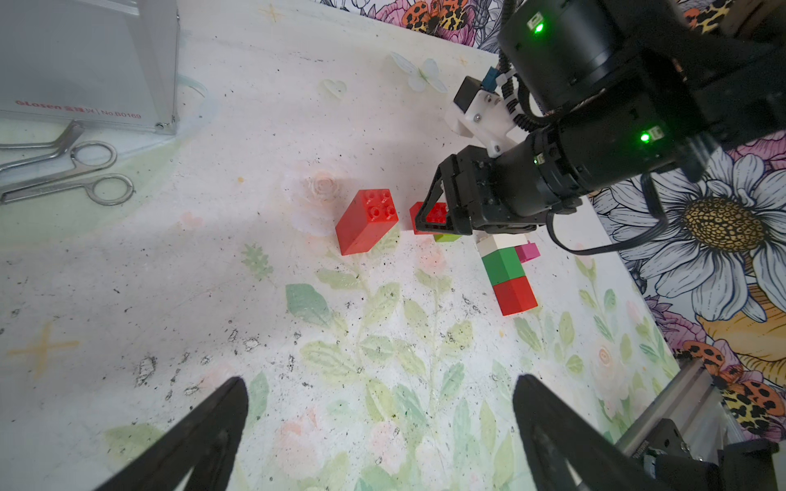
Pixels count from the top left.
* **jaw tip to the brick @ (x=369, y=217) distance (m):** 0.159
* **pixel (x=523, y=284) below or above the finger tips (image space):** above
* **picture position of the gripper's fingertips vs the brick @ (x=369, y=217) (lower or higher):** lower
